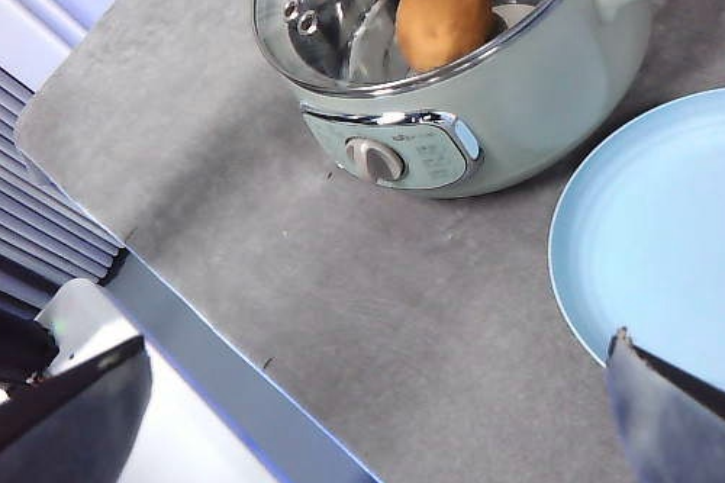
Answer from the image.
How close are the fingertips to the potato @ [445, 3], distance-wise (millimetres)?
332 millimetres
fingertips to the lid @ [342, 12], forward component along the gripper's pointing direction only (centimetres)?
40.2 centimetres
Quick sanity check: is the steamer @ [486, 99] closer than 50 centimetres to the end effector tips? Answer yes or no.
yes
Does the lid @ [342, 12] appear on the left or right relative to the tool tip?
left
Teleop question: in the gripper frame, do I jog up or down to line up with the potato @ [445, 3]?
up
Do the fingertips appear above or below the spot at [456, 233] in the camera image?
below
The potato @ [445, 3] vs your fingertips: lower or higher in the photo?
higher
